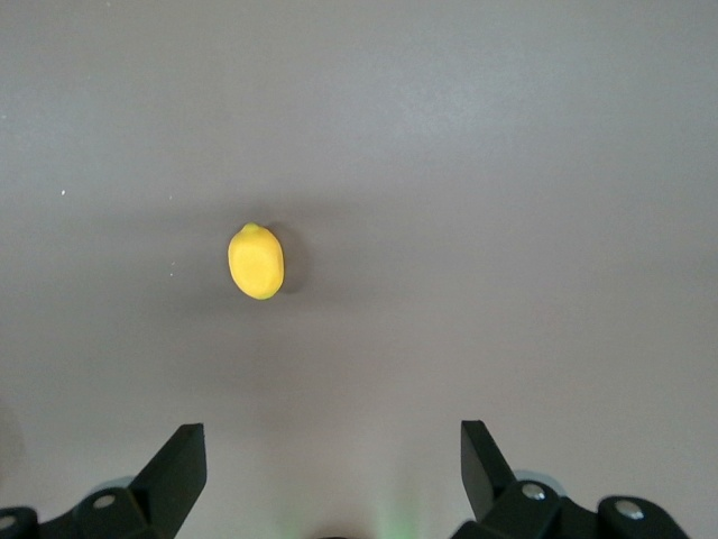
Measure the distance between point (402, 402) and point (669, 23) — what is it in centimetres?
54.8

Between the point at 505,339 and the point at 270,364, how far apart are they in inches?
12.43

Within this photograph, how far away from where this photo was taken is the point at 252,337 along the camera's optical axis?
578 millimetres

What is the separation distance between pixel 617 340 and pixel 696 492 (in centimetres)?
28.7

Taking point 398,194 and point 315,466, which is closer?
point 398,194

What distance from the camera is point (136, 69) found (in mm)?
488

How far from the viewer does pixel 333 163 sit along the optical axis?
51.5 centimetres

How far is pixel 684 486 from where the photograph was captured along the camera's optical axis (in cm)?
63.5

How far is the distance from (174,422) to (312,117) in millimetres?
460

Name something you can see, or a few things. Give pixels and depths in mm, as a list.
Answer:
- lemon [256,262]: 498 mm

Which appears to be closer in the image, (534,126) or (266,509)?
(534,126)

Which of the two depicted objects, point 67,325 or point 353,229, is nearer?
point 353,229

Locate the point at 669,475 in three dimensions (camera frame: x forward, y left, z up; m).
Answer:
(0.630, -0.450, -0.299)

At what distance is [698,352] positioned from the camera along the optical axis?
575mm

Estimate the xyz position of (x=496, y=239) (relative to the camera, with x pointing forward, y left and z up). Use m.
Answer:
(0.537, -0.167, 0.039)

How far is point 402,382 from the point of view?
0.594 m

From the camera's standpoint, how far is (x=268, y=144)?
51.0 cm

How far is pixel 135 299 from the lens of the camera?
56.5 centimetres
